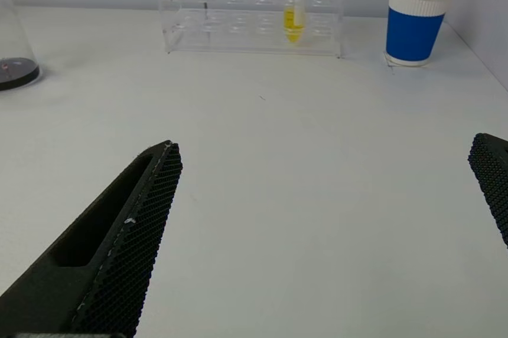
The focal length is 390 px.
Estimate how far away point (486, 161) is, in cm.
11.3
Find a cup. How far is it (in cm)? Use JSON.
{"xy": [417, 10], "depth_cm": 45.2}
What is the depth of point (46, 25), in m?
0.585
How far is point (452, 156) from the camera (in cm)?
35.8
